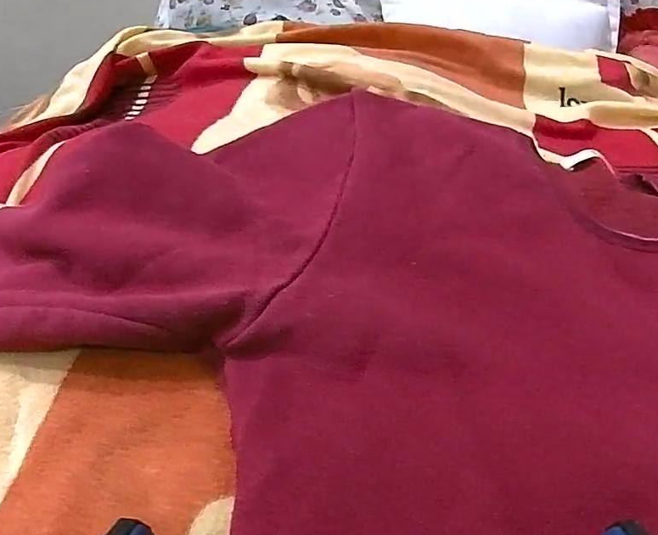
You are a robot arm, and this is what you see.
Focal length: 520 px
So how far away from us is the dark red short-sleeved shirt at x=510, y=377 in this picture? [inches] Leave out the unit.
7
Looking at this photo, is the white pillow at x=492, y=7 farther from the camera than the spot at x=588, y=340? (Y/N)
Y.
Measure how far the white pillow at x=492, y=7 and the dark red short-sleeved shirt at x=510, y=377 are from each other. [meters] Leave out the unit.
0.75
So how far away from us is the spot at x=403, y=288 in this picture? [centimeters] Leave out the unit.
22
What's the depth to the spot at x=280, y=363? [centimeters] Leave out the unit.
20
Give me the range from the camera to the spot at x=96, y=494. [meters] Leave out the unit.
0.16
